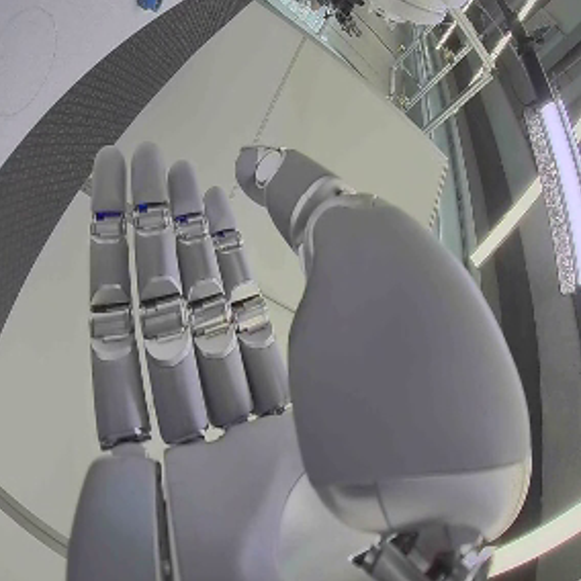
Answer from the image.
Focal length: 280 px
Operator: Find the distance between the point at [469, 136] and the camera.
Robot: 2610 millimetres
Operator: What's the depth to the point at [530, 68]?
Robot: 433 millimetres
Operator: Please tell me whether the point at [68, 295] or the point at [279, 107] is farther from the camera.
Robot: the point at [279, 107]
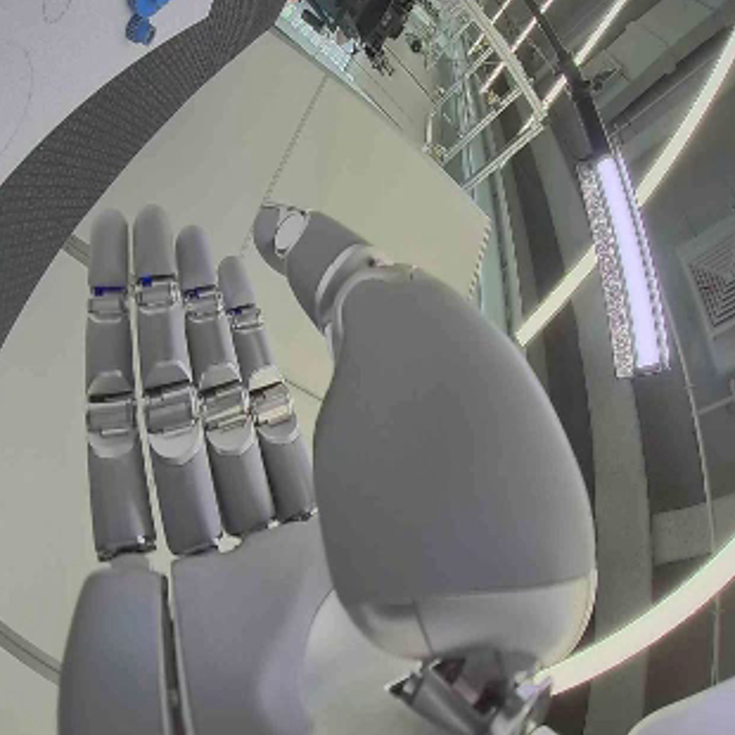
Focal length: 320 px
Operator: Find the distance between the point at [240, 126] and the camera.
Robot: 1060 millimetres
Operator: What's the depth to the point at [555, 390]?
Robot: 2337 millimetres
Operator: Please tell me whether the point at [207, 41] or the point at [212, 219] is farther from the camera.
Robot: the point at [212, 219]
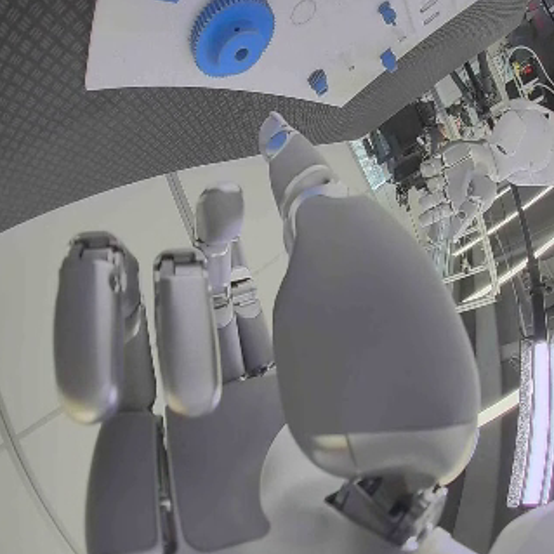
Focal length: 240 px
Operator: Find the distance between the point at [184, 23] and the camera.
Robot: 106 millimetres
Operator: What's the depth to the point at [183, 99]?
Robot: 179 millimetres
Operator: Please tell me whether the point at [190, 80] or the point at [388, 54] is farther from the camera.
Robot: the point at [388, 54]
